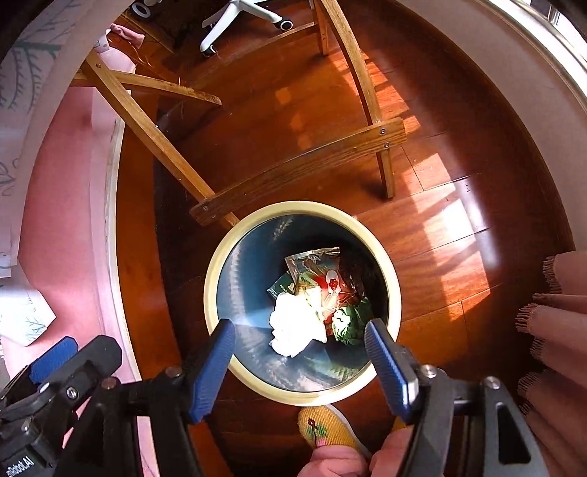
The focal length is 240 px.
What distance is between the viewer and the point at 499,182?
38.3cm

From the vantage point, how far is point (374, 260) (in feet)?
0.79

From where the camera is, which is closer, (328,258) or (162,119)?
(328,258)

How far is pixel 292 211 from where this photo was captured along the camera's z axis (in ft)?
0.89

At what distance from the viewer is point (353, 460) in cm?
30.2

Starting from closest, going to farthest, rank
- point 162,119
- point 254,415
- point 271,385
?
point 271,385 < point 254,415 < point 162,119

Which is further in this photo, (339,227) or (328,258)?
(328,258)

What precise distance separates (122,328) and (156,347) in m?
0.09

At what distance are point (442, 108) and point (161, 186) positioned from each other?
880mm

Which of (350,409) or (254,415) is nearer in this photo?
(350,409)

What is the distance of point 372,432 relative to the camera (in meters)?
0.40

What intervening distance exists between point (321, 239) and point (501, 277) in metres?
0.41

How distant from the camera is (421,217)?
0.44 m

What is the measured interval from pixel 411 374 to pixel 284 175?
1.209 feet

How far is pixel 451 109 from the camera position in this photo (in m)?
0.44

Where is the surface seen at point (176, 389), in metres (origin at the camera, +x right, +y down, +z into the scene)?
(-0.039, 0.049, 0.061)

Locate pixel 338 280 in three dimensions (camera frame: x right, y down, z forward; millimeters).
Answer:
(67, 61, 346)

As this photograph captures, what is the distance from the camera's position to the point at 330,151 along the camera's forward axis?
366 millimetres

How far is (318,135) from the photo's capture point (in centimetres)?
55.7

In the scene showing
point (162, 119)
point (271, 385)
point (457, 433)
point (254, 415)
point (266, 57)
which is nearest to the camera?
point (271, 385)

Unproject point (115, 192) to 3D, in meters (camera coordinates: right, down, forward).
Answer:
(-0.375, -0.107, 0.397)

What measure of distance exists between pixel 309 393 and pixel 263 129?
62.5cm

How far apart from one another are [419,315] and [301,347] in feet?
0.82
